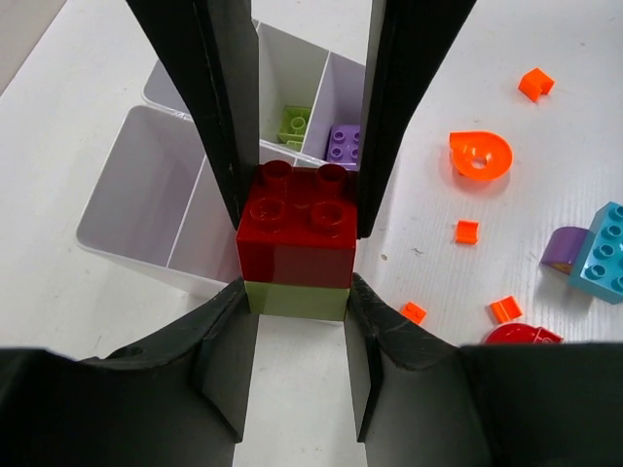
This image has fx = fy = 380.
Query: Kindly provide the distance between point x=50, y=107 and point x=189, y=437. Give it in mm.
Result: approx. 498 mm
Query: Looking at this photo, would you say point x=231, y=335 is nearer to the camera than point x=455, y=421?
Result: no
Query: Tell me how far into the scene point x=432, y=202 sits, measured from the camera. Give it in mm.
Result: approx. 326 mm
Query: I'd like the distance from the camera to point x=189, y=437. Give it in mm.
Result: approx. 70 mm
